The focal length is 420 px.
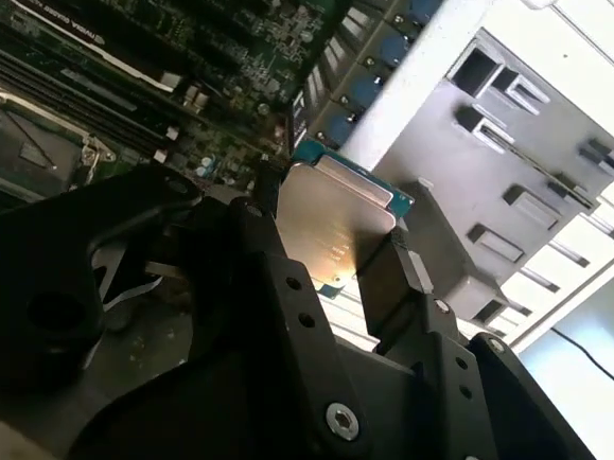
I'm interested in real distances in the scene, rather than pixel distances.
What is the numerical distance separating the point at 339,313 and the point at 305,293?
373 millimetres

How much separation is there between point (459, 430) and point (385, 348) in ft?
0.162

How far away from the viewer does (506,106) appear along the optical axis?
0.331 meters

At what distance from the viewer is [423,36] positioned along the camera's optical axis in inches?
5.74

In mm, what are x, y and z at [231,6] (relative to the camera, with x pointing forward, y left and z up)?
(271, 48, 144)

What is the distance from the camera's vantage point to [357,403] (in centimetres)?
6.6

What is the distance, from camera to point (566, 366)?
0.616 metres

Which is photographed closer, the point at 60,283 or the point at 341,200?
the point at 60,283

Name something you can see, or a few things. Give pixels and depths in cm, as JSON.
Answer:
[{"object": "lid", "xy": [330, 226], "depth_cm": 14.7}]

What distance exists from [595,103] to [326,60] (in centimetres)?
24.2

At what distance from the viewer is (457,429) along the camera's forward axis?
0.072m

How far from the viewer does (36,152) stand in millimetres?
316

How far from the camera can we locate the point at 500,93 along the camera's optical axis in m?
0.323

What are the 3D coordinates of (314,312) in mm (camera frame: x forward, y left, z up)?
(82, -1, -16)

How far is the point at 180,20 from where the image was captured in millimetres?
275

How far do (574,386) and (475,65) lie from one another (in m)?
0.588

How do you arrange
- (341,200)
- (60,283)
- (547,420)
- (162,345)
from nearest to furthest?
(60,283), (547,420), (341,200), (162,345)

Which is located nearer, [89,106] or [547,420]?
[547,420]
